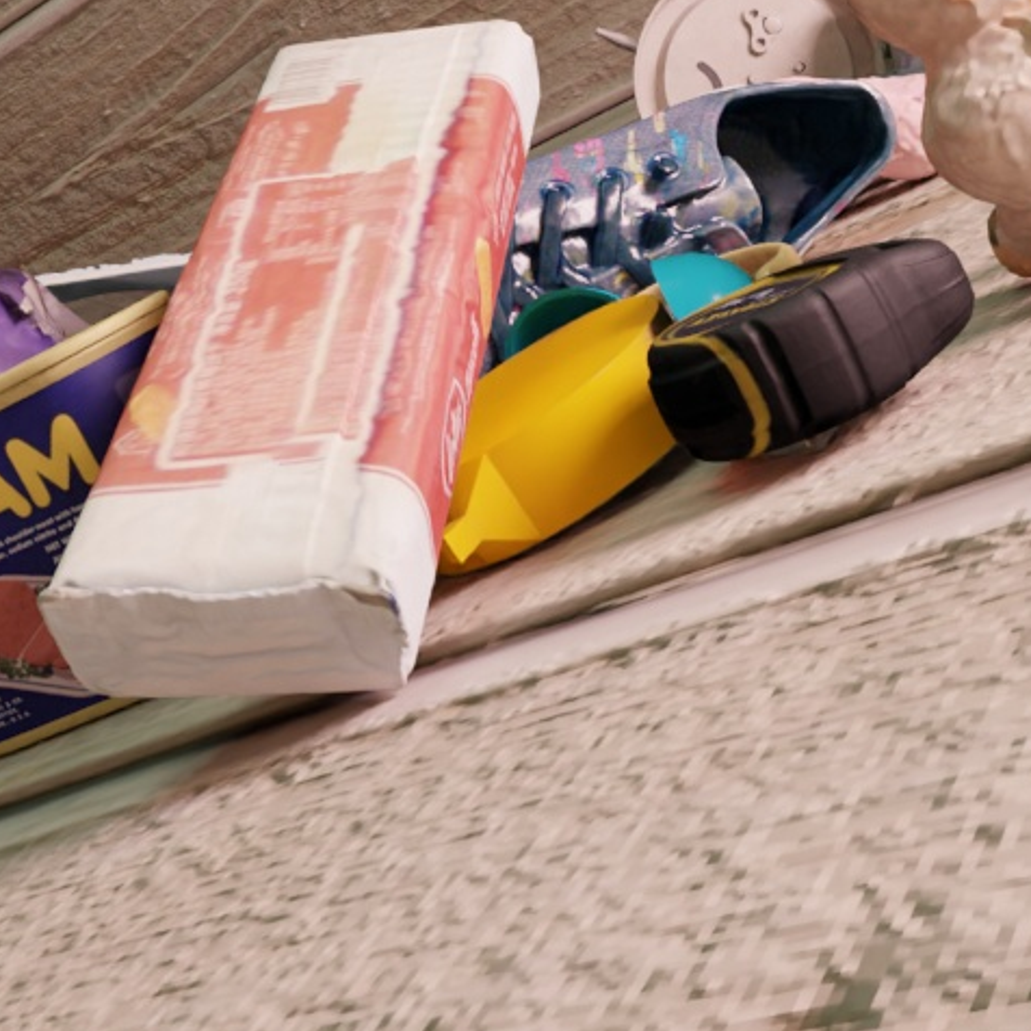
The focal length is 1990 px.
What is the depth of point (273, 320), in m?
0.461
